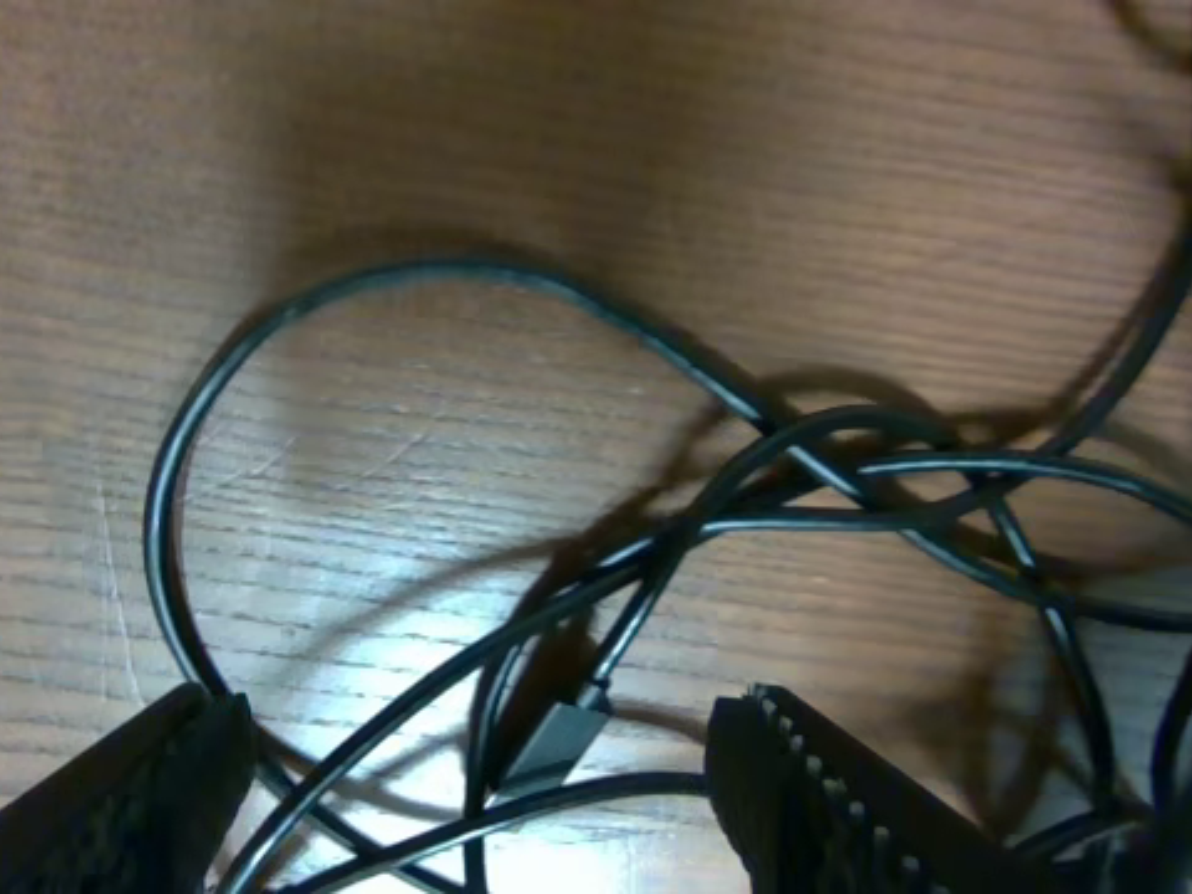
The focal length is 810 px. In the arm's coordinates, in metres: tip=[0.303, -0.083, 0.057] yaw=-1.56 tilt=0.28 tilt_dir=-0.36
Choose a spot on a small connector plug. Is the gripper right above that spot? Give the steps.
Small connector plug: pixel (540, 736)
Where the gripper would land: (444, 551)
Offset right in the picture: about 0.020 m
Offset up in the picture: about -0.036 m
Picture right, in the arm's axes = (cos(yaw), sin(yaw)) = (cos(-1.56), sin(-1.56)) = (0.011, -1.000)
Picture up, in the arm's axes = (-sin(yaw), cos(yaw)) = (1.000, 0.011)
Move = offset right * picture right + offset up * picture up = 0.020 * (0.011, -1.000) + (-0.036) * (1.000, 0.011) = (-0.036, -0.020) m
Goal = tip + move = (0.303, -0.083) + (-0.036, -0.020) = (0.267, -0.103) m
Distance to move = sqrt((-0.036)^2 + (-0.020)^2) = 0.041 m
Lined up (within 0.02 m)? 0.041 >= 0.02, so no
